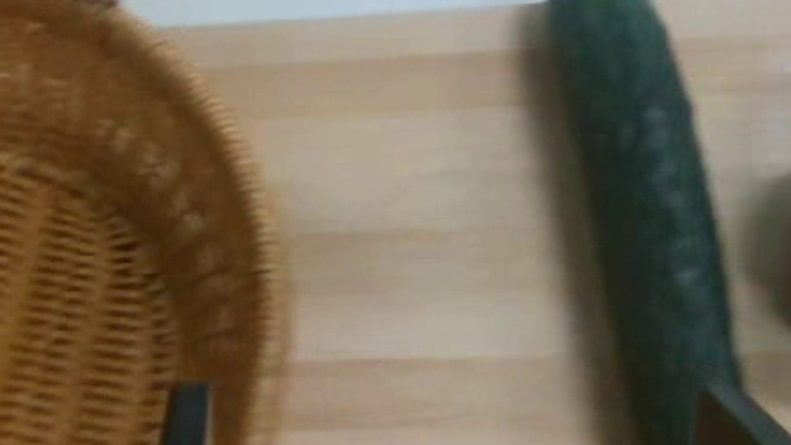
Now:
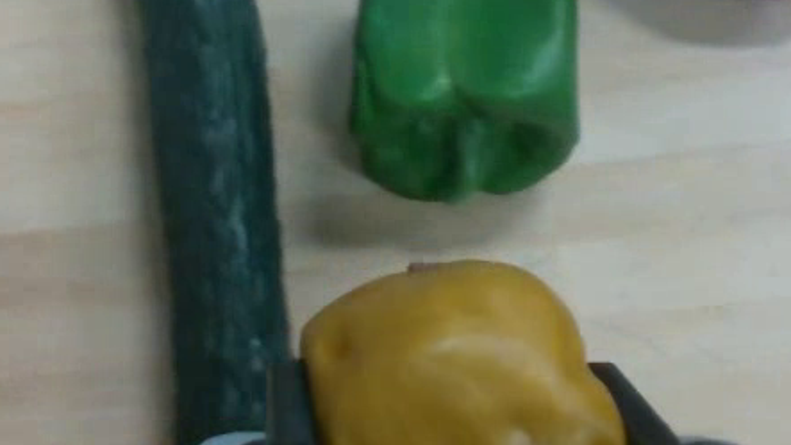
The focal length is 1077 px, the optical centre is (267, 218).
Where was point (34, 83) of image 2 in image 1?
[454, 212]
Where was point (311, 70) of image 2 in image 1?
[737, 222]
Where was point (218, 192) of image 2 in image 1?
[701, 342]
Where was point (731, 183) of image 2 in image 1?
out of view
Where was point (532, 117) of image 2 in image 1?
out of view
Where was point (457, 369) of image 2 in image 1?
out of view
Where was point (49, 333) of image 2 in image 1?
out of view
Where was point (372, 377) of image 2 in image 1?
out of view
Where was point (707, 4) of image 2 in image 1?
out of view
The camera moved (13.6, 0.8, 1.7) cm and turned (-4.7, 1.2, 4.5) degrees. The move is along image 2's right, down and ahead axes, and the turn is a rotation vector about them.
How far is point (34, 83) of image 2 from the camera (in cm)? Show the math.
In image 1: (454, 212)
Lens distortion: small
Corrected for the turn = (454, 212) rotated by (4.7, -1.2, -4.5) degrees = (427, 110)
Disparity in x = 427 - 34 = 393 px
Pixels from centre = 427 - 267 = 160 px
Depth = (focal length * move right - pixels from centre * move ahead) / disparity = (1077 * 13.6 - 160 * 1.7) / 393 = (14647.2 - 272) / 393 = 14375.2 / 393 = 36.6 cm
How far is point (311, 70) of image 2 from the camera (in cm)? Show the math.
In image 1: (737, 222)
Lens distortion: small
Corrected for the turn = (737, 222) rotated by (4.7, -1.2, -4.5) degrees = (708, 98)
Disparity in x = 708 - 311 = 397 px
Pixels from centre = 708 - 267 = 441 px
Depth = (focal length * move right - pixels from centre * move ahead) / disparity = (1077 * 13.6 - 441 * 1.7) / 397 = (14647.2 - 749.7) / 397 = 13897.5 / 397 = 35.0 cm
